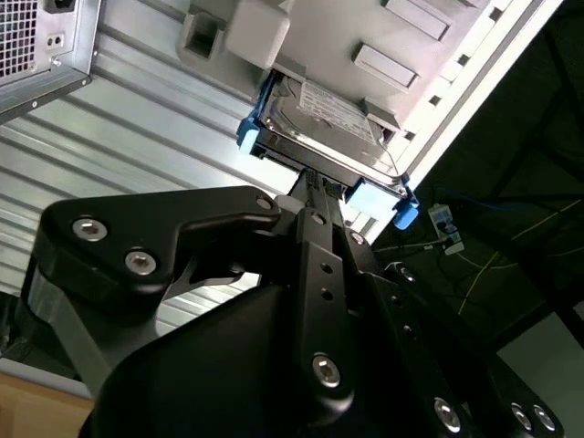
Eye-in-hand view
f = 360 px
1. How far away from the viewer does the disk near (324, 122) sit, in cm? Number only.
24.1
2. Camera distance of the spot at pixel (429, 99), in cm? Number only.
33.8
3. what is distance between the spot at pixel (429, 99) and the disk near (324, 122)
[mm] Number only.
153
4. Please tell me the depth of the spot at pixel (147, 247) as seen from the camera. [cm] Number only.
7.5
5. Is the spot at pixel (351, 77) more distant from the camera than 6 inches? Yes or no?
yes
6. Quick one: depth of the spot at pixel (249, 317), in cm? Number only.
7.8
